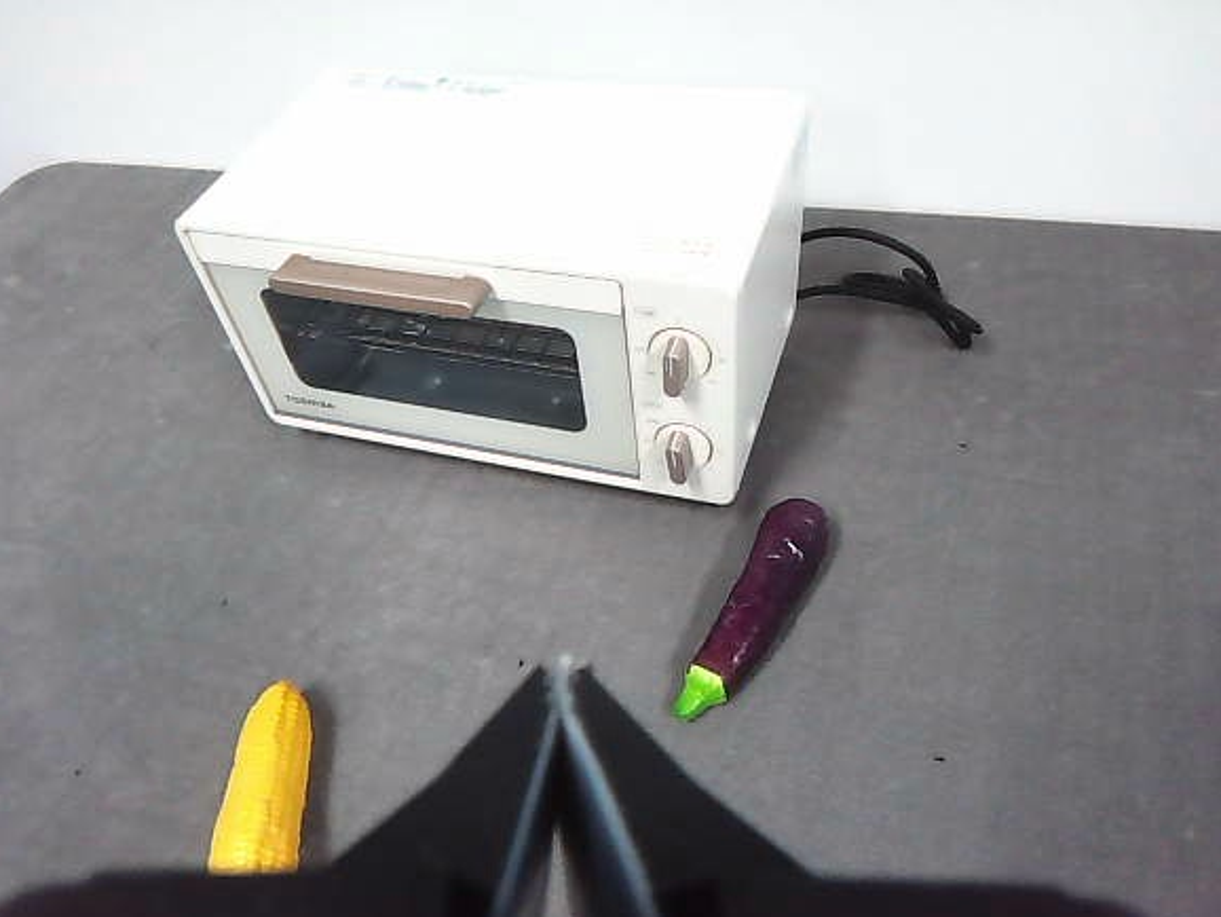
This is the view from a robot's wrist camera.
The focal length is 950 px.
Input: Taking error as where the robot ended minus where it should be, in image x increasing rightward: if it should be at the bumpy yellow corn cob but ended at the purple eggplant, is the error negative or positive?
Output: Positive
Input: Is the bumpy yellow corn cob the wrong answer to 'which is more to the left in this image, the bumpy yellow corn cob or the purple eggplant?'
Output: No
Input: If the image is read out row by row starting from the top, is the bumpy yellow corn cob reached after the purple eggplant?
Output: Yes
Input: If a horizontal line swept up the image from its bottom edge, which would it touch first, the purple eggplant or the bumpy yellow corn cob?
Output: The bumpy yellow corn cob
